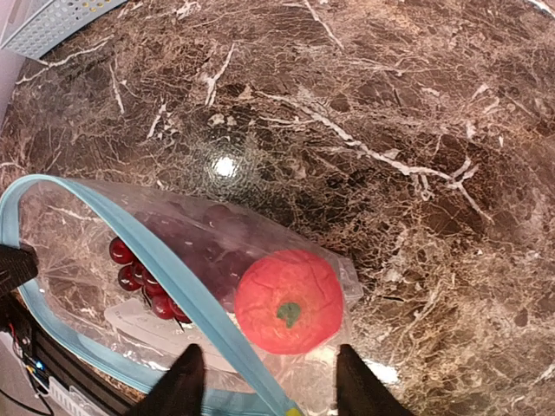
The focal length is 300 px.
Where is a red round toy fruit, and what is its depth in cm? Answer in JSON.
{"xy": [290, 295], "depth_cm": 14.2}
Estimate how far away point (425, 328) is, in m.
0.205
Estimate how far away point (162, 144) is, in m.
0.277
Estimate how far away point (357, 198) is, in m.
0.226
